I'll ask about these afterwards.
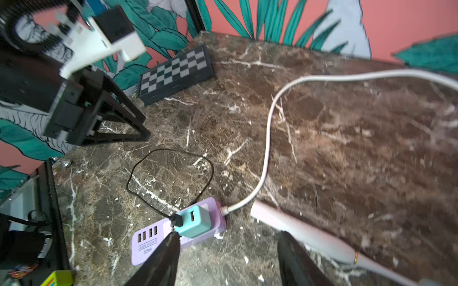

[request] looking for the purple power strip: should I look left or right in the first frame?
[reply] left
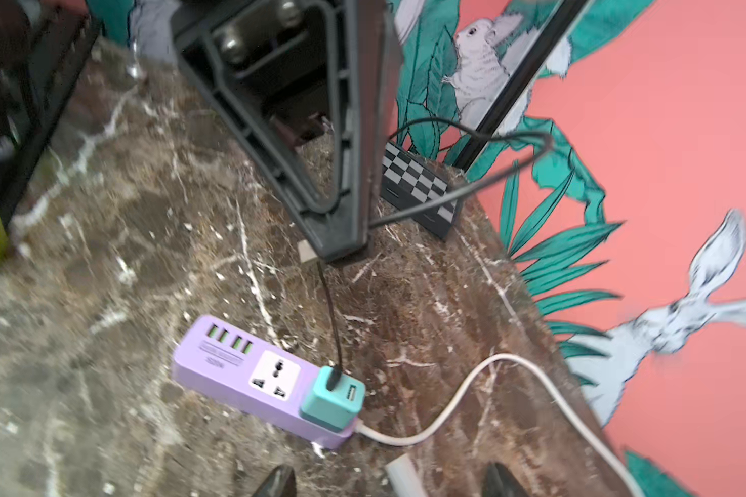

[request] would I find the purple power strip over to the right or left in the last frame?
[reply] left
